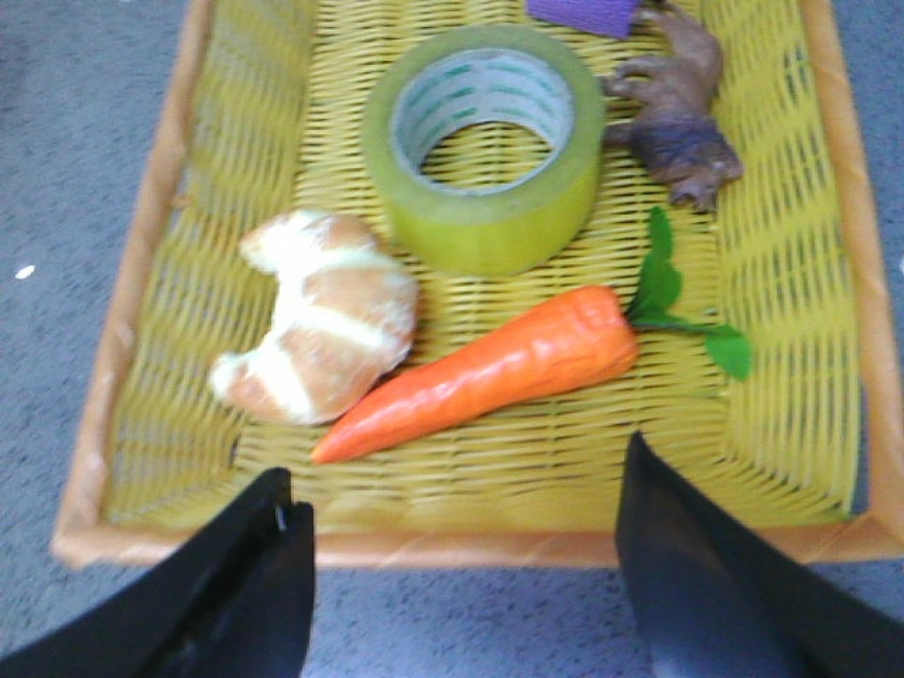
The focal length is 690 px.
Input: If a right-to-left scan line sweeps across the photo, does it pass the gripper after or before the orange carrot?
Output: after
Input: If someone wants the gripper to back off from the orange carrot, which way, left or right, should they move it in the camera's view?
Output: left
